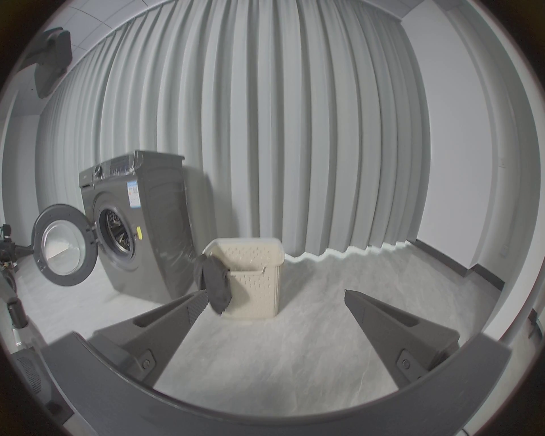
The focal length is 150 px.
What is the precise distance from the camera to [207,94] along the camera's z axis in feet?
2.654

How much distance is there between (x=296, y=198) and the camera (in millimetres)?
1070

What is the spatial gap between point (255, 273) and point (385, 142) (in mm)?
1336

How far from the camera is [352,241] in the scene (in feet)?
4.080

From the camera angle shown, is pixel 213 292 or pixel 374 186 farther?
pixel 374 186

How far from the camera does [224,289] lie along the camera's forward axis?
51.6 centimetres

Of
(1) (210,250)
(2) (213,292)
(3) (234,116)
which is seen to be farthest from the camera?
(3) (234,116)

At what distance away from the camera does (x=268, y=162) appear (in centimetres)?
98.6

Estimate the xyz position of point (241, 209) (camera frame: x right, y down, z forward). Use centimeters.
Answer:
(-24.1, -6.0, 109.6)

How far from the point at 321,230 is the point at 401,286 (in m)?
0.740

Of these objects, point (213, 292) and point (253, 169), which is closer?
point (213, 292)

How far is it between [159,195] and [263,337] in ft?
2.764

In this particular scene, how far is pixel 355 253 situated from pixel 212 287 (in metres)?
1.245

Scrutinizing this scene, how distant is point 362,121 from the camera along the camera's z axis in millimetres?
895

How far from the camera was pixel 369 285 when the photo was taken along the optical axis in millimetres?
843

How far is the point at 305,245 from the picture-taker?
4.014ft

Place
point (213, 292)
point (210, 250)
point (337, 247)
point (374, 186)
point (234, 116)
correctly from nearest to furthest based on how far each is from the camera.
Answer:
point (213, 292) < point (210, 250) < point (234, 116) < point (374, 186) < point (337, 247)

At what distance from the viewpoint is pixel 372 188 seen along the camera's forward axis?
1047mm

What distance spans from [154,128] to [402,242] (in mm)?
2600

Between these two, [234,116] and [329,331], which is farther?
[234,116]

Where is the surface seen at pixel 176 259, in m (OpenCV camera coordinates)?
(-0.555, 0.242, 0.734)

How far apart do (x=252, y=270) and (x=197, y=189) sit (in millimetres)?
710

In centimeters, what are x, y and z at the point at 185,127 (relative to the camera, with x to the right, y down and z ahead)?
(-61.8, -63.9, 84.5)
